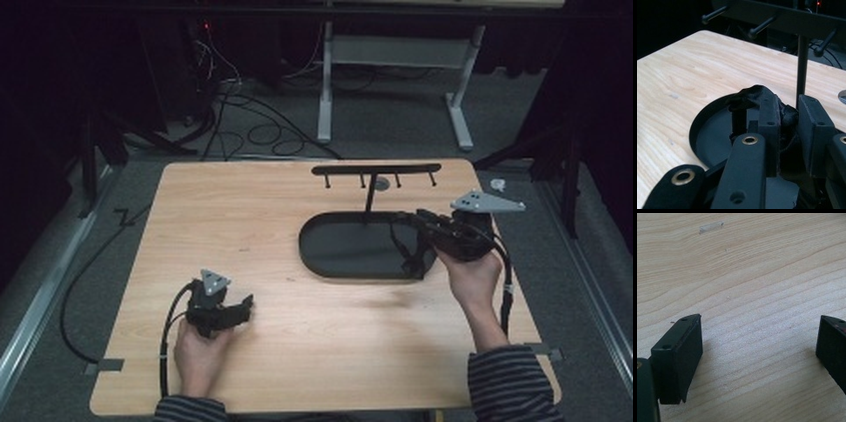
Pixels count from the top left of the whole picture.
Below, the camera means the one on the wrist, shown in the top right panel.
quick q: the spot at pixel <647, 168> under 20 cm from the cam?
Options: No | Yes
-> No
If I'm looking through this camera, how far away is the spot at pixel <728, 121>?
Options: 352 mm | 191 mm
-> 352 mm
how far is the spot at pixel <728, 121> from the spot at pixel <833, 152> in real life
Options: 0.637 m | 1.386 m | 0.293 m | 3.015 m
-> 0.293 m
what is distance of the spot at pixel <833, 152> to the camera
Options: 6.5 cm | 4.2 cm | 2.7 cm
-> 6.5 cm
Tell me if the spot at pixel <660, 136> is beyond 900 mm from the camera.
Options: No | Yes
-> No
